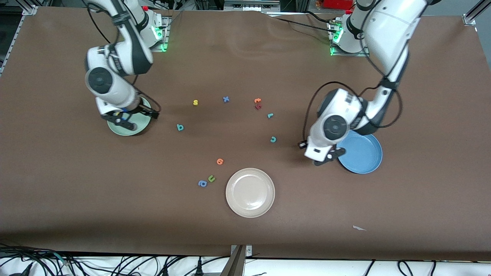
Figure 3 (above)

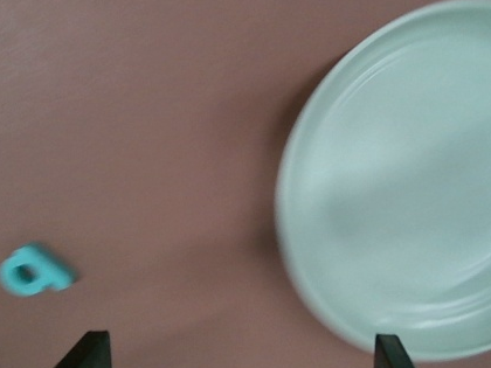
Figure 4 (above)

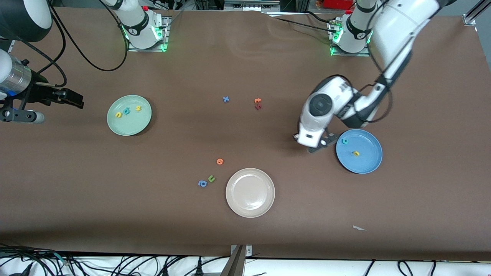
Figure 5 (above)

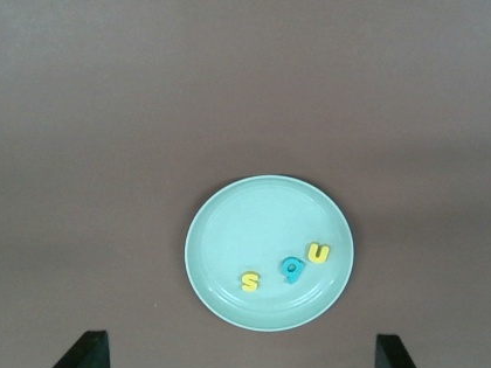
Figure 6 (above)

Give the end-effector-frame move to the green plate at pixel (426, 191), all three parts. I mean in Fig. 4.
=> right: 9.7 cm, up: 4.2 cm, forward: 9.9 cm
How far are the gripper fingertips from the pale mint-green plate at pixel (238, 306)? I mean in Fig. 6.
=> ~41.0 cm
